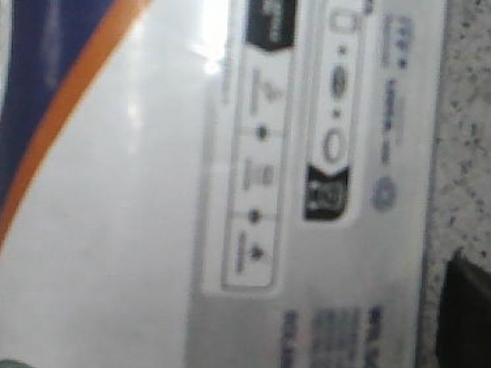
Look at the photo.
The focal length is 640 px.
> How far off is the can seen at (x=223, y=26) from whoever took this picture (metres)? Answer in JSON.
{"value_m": 0.076}
